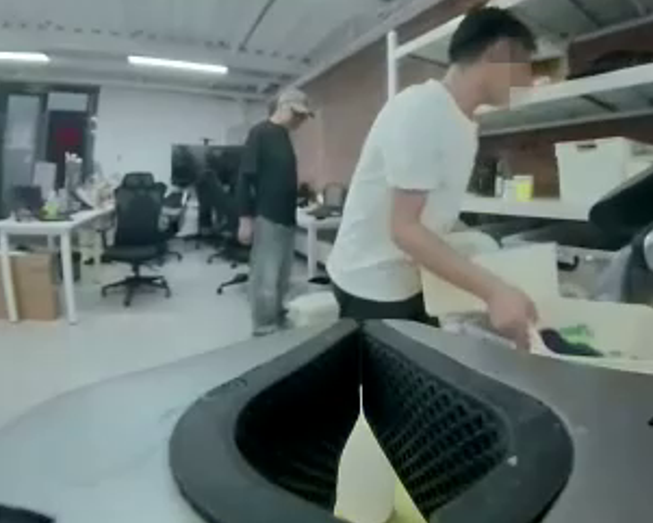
distance from camera to the spot at (83, 205) - 3116 mm
measured depth of the spot at (376, 233) - 899 mm
straight-line distance the spot at (83, 205) to the spot at (404, 189) - 3682 mm
camera range to the spot at (430, 137) - 723 mm
